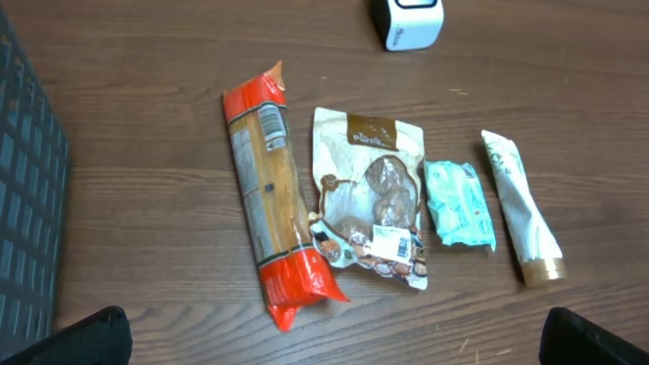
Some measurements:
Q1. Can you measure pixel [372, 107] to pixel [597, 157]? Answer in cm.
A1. 37

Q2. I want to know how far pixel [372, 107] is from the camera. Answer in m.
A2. 0.56

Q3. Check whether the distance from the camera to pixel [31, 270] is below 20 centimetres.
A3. No.

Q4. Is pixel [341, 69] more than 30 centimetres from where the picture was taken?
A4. Yes.

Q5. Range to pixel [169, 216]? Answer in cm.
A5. 44

